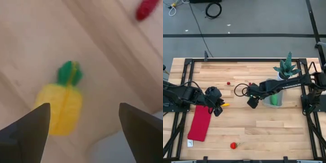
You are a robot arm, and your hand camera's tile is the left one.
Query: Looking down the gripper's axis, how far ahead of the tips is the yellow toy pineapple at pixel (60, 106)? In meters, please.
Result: approximately 0.024 meters
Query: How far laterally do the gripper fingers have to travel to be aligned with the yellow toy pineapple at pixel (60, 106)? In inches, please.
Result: 0.9 inches left
